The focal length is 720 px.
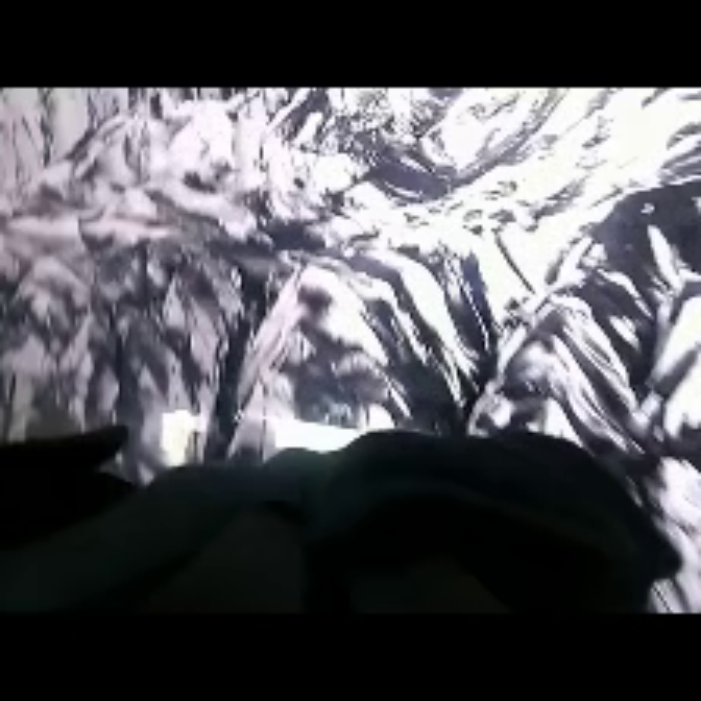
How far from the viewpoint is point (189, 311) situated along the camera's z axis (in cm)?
53.0

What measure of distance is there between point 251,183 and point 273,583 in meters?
0.44

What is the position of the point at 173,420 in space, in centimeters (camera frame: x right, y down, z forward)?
(-9.7, 2.3, 53.0)

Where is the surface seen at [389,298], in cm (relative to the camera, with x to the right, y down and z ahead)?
(5.5, -5.9, 46.5)

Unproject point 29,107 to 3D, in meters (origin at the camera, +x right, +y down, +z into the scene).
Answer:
(-0.231, -0.237, 0.606)

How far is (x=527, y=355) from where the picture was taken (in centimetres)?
42.5

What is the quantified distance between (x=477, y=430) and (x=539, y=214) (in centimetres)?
13.5

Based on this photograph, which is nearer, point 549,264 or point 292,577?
point 292,577

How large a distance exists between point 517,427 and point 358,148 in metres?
0.21

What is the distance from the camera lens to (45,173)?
0.59 meters

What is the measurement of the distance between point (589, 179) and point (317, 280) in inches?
7.01

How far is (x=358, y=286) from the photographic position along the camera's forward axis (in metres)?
0.47

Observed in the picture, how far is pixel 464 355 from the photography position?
0.44 m

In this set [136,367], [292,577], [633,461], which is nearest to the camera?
[292,577]

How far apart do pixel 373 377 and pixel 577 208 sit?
0.16 metres

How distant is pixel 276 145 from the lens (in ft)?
1.66

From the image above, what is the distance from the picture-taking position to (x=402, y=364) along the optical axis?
0.46m

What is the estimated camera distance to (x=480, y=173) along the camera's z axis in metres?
0.45

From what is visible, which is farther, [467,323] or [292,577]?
[467,323]

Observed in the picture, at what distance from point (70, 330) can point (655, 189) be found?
0.43 m

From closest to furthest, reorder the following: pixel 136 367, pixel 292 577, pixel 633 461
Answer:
pixel 292 577 → pixel 633 461 → pixel 136 367

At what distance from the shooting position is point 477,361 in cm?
43.7

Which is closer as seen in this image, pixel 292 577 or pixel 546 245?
pixel 292 577
